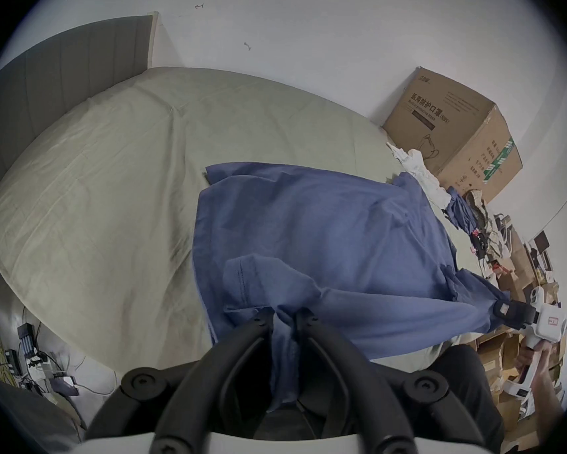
Input: Quick one: depth of pixel (222, 354)?
1) 6.2 centimeters
2) 2.9 centimeters
3) 13.1 centimeters
4) 27.7 centimeters
Output: 1
Input: What's the depth of pixel (132, 150) in this frame?
1) 25.9 centimeters
2) 41.7 centimeters
Output: 1
Input: Find the distance between pixel (227, 154) and the camera.
1) 217.1 centimeters
2) 60.5 centimeters
3) 114.6 centimeters
4) 31.9 centimeters
Output: 4
Input: Which is nearer to us in this shot, pixel (194, 78) or pixel (298, 167)?
1) pixel (194, 78)
2) pixel (298, 167)
Output: 2
